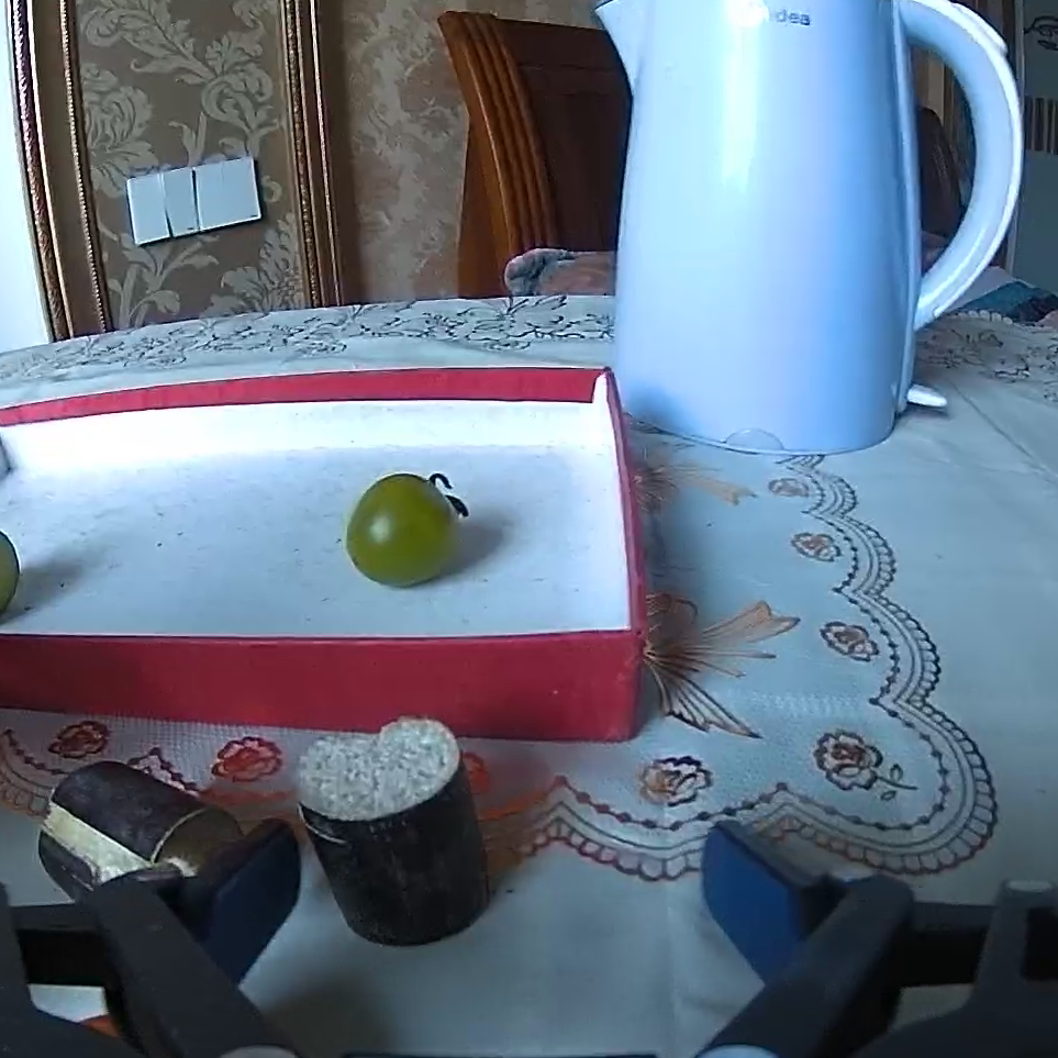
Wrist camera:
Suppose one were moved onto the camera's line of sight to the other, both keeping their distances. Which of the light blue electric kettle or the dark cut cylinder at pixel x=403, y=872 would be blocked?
the light blue electric kettle
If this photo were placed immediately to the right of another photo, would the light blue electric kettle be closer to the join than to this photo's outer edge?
no
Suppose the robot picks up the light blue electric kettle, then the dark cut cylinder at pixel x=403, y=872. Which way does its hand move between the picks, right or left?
left
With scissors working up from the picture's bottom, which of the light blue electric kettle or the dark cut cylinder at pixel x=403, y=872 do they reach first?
the dark cut cylinder
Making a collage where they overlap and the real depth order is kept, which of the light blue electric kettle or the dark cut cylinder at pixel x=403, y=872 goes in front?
the dark cut cylinder
